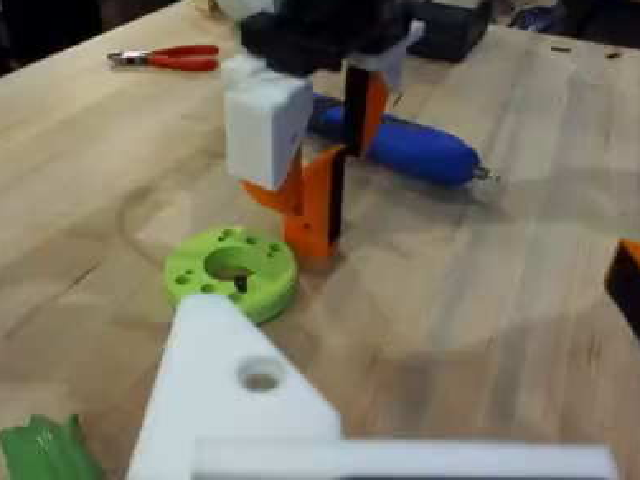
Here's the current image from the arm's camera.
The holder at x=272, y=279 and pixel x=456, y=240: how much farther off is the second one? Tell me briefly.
3.0 inches more distance.

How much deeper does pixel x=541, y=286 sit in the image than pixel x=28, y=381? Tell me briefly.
Just about 3.2 inches.

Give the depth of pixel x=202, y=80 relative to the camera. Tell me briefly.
About 27.9 inches.

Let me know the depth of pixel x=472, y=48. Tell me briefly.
32.6 inches.

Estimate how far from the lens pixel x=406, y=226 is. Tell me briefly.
That's 19.2 inches.

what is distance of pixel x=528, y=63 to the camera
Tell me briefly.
Roughly 31.3 inches from the viewpoint.

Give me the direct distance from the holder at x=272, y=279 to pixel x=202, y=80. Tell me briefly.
Roughly 15.4 inches in a straight line.

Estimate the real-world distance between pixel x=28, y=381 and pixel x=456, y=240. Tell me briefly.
I get 12.3 inches.

